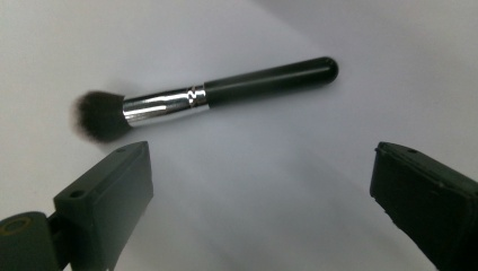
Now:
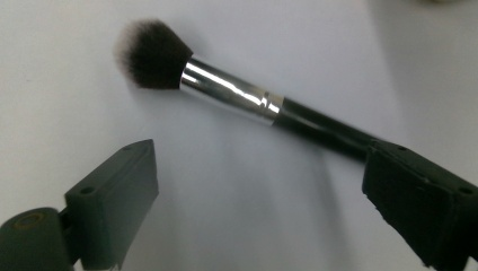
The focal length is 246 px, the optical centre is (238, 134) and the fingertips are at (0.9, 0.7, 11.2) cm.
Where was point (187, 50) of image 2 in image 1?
[118, 97]
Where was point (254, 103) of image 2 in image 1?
[183, 99]
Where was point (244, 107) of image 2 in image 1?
[182, 109]
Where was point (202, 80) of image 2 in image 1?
[139, 108]
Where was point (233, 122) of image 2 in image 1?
[187, 128]
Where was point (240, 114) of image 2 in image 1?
[184, 115]
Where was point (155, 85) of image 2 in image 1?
[113, 135]
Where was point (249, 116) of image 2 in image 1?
[190, 112]
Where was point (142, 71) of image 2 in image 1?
[96, 129]
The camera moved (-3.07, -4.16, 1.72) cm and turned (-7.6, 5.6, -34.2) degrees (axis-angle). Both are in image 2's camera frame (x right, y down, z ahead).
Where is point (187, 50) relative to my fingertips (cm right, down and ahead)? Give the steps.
Same point in image 1: (118, 97)
Lens distortion: small
With the camera's turn undone = (118, 97) rotated by (7.6, -5.6, 34.2) degrees = (138, -14)
Parallax in y = -14 - 50 = -64 px
Pixels from centre = -14 - 134 = -148 px
Depth = (focal length · move down - pixels from centre · move ahead) / parallax = (246 · (-4.16) - (-148) · 1.72) / (-64) = (-1023.36 - (-254.56)) / (-64) = -768.8 / (-64) = 12.0 cm
Right of the camera = (x - centre x) · depth / focal length = (187 - 238) · 12.0 / 246 = -2.5 cm
Down from the camera = (y - centre y) · depth / focal length = (50 - 134) · 12.0 / 246 = -4.1 cm
Offset = (right, down, depth) - fingertips = (-2.5, -4.1, 12.0) - (0.9, 0.7, 11.2) = (-3.4, -4.8, 0.8) cm
If I closed now, would that point be between the fingertips? no
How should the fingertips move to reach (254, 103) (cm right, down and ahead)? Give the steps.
Same point in image 1: (183, 99)
Lens distortion: small
With the camera's turn undone = (183, 99) rotated by (7.6, -5.6, 34.2) degrees = (197, 32)
Parallax in y = 32 - 103 = -71 px
Pixels from centre = 32 - 134 = -102 px
Depth = (focal length · move down - pixels from centre · move ahead) / parallax = (246 · (-4.16) - (-102) · 1.72) / (-71) = (-1023.36 - (-175.44)) / (-71) = -847.92 / (-71) = 11.9 cm
Right of the camera = (x - centre x) · depth / focal length = (254 - 238) · 11.9 / 246 = 0.8 cm
Down from the camera = (y - centre y) · depth / focal length = (103 - 134) · 11.9 / 246 = -1.5 cm
Offset = (right, down, depth) - fingertips = (0.8, -1.5, 11.9) - (0.9, 0.7, 11.2) = (-0.1, -2.2, 0.7) cm
If I closed now, would that point be between the fingertips? no
